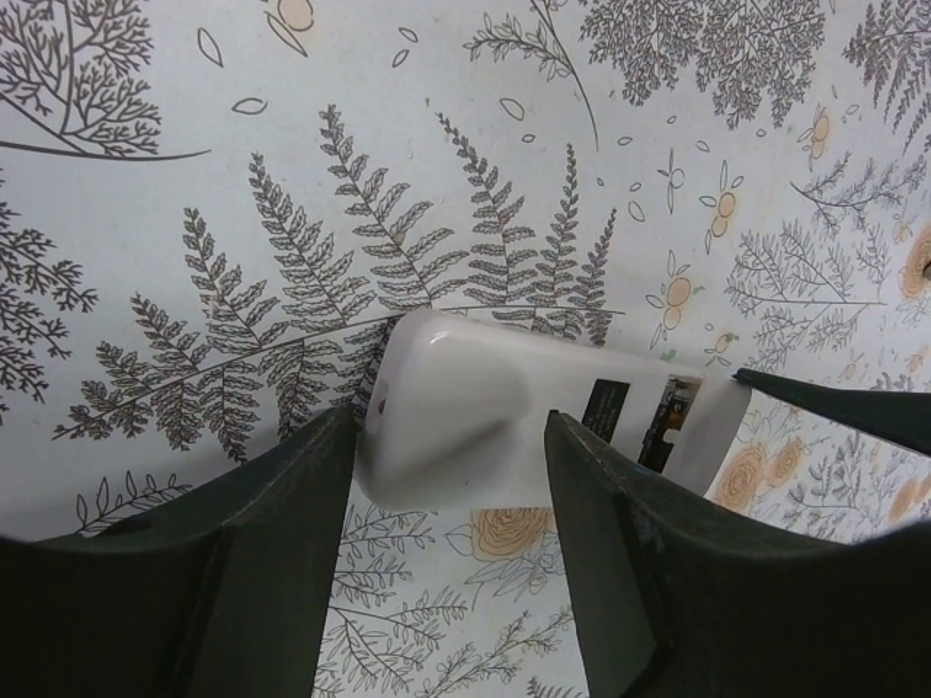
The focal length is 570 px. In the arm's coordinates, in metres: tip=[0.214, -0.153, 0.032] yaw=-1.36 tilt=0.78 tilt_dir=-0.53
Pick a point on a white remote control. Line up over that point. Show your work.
White remote control: at (480, 400)
Where the gripper would land: (448, 423)
Gap right in the image ≈ 0.007 m
Gap up in the image ≈ 0.006 m
Image right, in the arm's axes = (cos(yaw), sin(yaw)) = (cos(-1.36), sin(-1.36)) = (0.209, -0.978)
Image up, in the arm's axes = (-sin(yaw), cos(yaw)) = (0.978, 0.209)
Move = gap right · image right + gap up · image up = 0.007 · (0.209, -0.978) + 0.006 · (0.978, 0.209) = (0.007, -0.006) m
New position = tip + move = (0.214, -0.153) + (0.007, -0.006) = (0.221, -0.159) m
Distance to move = √(0.007² + (-0.006)²) = 0.009 m
Lined up before moving (within 0.02 m)? 0.009 < 0.02, so yes
